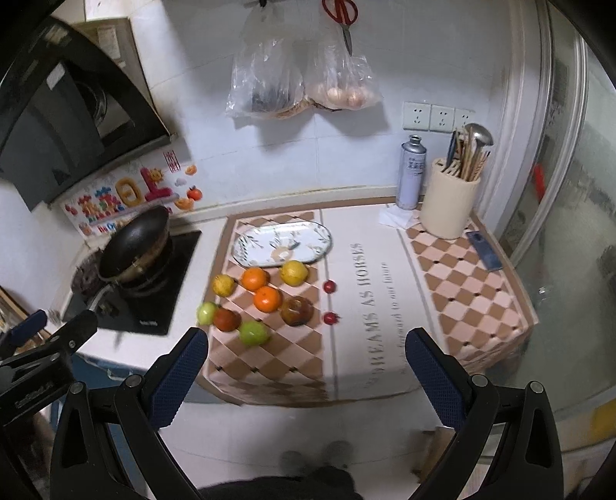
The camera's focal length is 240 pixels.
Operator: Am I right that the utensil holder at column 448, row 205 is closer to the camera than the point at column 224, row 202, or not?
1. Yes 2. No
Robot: 1. Yes
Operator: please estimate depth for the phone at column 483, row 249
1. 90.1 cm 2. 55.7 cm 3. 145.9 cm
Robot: 2. 55.7 cm
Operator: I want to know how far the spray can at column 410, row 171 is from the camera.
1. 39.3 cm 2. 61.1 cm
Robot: 2. 61.1 cm
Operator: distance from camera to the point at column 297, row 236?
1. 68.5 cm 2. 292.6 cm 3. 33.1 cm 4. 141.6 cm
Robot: 1. 68.5 cm
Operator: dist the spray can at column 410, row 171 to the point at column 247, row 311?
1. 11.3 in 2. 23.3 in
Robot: 2. 23.3 in
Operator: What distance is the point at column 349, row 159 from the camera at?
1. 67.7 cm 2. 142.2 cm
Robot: 1. 67.7 cm
